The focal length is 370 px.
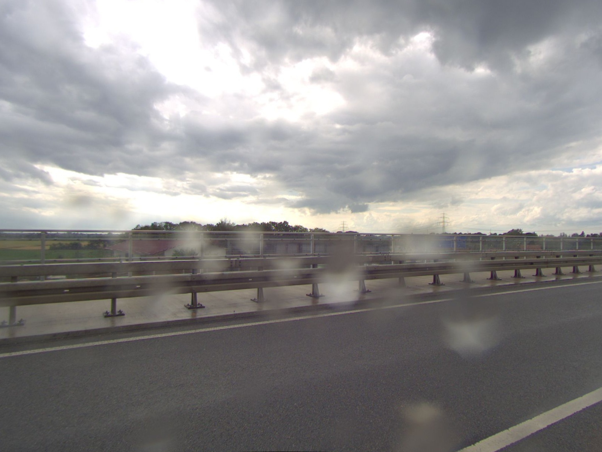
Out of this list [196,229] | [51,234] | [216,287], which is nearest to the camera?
[216,287]

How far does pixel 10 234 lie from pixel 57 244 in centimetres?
89

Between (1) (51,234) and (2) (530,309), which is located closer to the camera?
(2) (530,309)

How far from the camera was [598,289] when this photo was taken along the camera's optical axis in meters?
9.82

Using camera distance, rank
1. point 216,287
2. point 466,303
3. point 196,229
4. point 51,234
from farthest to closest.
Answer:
point 196,229 > point 51,234 > point 466,303 > point 216,287

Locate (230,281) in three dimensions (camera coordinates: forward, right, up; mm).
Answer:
(6664, -1286, -964)

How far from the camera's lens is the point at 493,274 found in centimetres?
1156

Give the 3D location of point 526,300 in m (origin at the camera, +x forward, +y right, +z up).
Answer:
(8.14, 4.82, -1.54)

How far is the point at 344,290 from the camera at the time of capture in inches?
331

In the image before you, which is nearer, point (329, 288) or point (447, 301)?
point (447, 301)

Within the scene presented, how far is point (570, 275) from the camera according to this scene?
12646 millimetres

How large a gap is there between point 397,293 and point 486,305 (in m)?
1.75

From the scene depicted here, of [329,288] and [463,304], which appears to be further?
[329,288]

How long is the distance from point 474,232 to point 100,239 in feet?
48.4

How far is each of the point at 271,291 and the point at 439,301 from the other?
11.4ft

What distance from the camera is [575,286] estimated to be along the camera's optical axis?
1059cm

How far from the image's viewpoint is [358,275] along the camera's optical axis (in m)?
8.30

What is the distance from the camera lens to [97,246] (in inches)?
339

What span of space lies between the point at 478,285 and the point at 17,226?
1105 cm

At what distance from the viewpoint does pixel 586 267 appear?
14762mm

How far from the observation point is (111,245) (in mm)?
8838

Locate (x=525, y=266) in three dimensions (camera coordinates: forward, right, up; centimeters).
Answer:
(1476, 873, -153)

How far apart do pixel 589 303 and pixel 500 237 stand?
10.6 metres
